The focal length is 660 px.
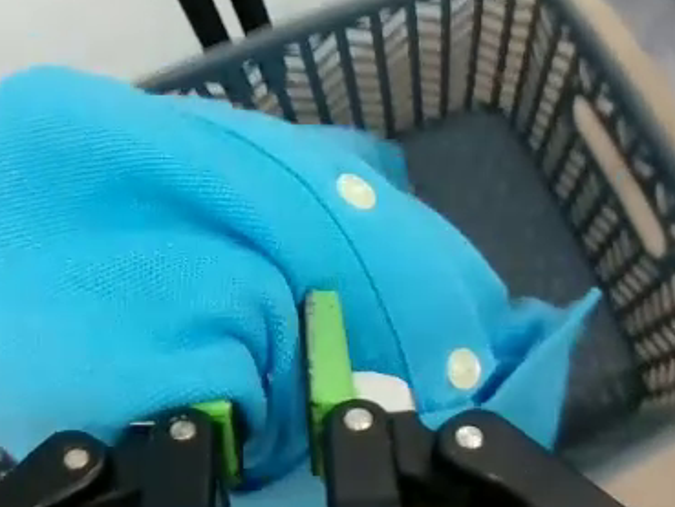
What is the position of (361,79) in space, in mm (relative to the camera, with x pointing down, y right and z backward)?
(-89, 13, -334)

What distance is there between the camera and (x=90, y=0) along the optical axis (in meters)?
0.60

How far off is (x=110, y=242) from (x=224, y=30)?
40.8 cm

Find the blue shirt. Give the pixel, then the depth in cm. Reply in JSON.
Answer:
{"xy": [145, 238], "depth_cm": 12.3}

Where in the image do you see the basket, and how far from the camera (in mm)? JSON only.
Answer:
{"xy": [619, 202], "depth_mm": 287}

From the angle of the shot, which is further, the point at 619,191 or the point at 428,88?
the point at 428,88

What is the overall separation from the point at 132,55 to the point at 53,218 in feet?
2.05

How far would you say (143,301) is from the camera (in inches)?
4.69

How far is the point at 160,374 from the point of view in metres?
0.12

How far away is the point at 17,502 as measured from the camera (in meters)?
0.09

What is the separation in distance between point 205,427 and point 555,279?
278 mm

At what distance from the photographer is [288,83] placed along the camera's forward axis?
31.9 cm

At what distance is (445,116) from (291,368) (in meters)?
0.28

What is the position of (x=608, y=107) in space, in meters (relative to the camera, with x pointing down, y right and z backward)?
(-0.061, 0.118, -0.267)

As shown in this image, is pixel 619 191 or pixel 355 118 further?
pixel 355 118

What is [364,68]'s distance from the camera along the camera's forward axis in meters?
0.33

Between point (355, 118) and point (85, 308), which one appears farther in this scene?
point (355, 118)

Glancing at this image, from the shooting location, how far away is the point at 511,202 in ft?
1.20

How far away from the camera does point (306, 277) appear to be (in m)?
0.14
